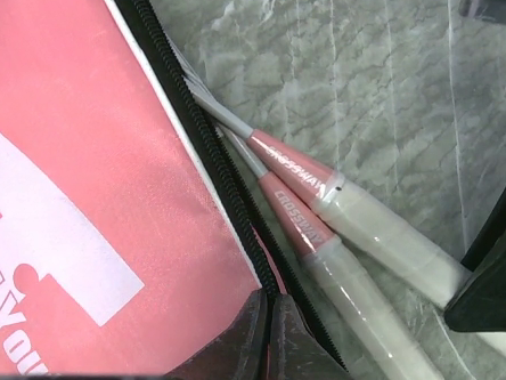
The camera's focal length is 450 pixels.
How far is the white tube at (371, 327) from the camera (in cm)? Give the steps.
Physical span ≈ 2.3 cm
Edge pixels: (358, 338), (394, 311)
Span in the image = √((394 − 358)² + (338 − 311)²) = 45 px
Depth = focal length × physical span / span in the image = 450 × 2.3 / 45 = 23.0 cm
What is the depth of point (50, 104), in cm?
19.1
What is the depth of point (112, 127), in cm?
19.2
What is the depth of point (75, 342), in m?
0.18
